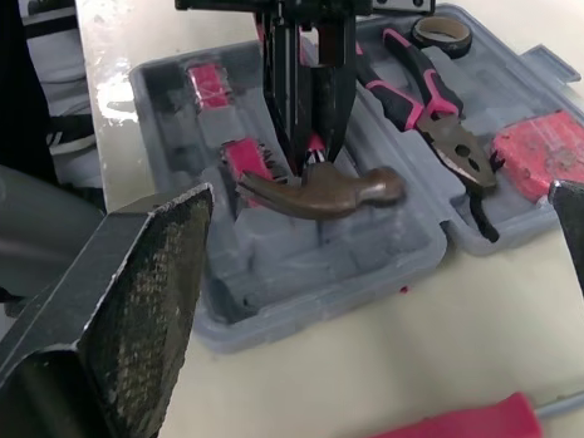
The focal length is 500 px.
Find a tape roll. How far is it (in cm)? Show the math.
Location: (433, 30)
Endpoints: (414, 25), (470, 44)
Span in pixels = √((470 − 414)² + (44 − 25)²) = 59 px
Actual span ≈ 4.1 cm
Distance = focal length × actual span ÷ span in pixels = 500 × 4.1 ÷ 59 = 34.7 cm
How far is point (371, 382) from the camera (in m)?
0.199
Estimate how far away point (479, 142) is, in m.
0.280
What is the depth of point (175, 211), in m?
0.082
